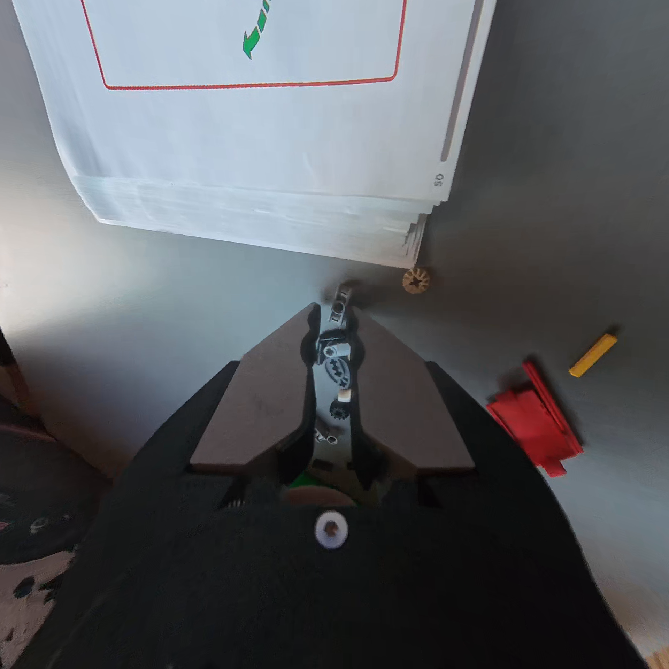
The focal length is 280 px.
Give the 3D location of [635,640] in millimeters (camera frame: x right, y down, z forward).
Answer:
(227, 230, 211)

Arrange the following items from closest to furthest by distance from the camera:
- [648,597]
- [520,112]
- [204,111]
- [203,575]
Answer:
[203,575], [520,112], [204,111], [648,597]

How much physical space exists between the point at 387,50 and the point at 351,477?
0.780 ft

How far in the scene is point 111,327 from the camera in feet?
0.69

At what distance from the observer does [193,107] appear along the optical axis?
125 mm

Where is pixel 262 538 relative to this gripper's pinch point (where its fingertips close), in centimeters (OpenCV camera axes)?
(-1.2, 5.0, -10.3)

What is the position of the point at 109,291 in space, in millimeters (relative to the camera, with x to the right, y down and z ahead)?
(-156, -30, 195)

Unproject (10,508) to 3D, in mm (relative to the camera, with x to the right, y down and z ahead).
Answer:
(-303, 163, 263)

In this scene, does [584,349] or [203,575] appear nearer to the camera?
[203,575]

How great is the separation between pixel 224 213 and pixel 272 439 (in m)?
0.12

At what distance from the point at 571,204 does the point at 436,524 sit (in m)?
0.13

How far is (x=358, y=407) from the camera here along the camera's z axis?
0.08 meters

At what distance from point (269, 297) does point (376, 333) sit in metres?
0.08

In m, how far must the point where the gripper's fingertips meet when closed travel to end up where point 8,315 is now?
0.29

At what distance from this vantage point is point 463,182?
116 millimetres

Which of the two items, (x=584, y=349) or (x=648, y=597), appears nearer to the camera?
(x=584, y=349)

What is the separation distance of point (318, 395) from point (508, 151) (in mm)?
158

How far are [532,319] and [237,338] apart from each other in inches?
6.53

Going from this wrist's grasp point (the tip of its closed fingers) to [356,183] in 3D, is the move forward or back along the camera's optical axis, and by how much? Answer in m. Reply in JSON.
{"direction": "back", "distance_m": 0.038}

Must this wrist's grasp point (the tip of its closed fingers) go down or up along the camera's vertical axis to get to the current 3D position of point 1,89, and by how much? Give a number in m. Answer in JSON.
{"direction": "up", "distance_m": 0.116}

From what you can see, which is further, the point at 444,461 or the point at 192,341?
the point at 192,341

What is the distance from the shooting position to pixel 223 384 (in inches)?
3.37

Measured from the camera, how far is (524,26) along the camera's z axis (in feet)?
0.31

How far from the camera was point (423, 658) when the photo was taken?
0.123ft

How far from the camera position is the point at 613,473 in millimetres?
156

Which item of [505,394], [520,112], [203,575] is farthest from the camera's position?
[505,394]

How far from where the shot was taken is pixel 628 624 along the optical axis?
0.20 metres
